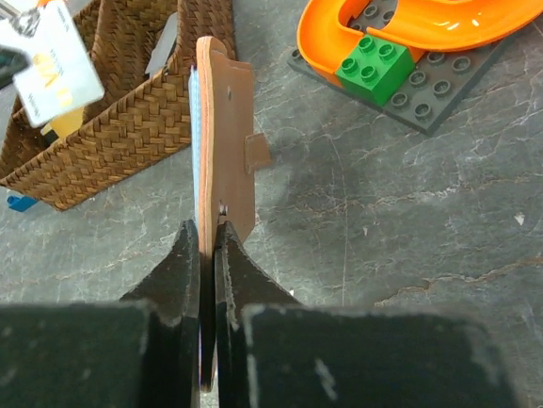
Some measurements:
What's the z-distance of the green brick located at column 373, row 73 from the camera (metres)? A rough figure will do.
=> 0.23 m.
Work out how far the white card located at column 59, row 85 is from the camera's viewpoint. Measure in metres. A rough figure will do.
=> 0.28 m.
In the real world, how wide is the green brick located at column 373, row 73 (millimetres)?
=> 35 mm.
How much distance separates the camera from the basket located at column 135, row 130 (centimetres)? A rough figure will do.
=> 34 cm.
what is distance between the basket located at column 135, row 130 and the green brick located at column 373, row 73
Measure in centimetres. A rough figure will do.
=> 19 cm.
